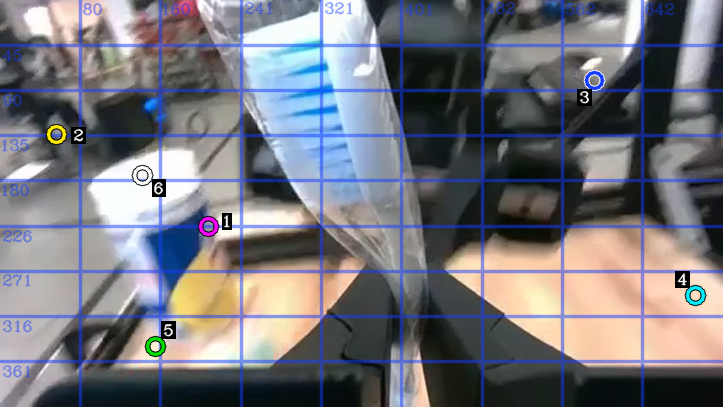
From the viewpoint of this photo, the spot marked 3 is 99.6 cm away.
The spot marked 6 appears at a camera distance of 46.6 cm.
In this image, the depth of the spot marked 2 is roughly 376.7 cm.
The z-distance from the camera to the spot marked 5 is 53.4 cm.
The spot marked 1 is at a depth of 51.4 cm.
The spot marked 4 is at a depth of 53.7 cm.
